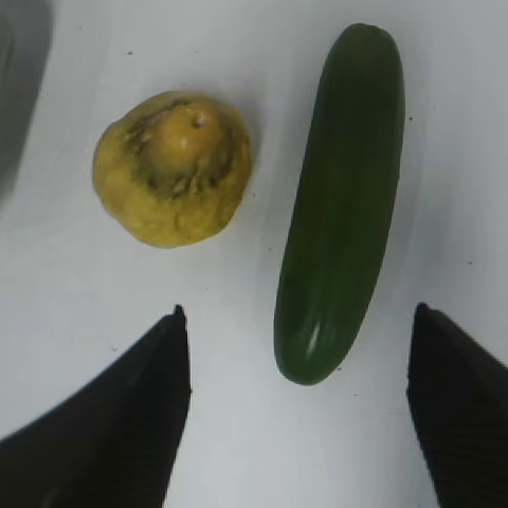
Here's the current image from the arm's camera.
1. Not the length, the width: how wide is the pear, in cm?
7.2
2. Compute the depth of the pear in camera coordinates. In cm, please.
20.4
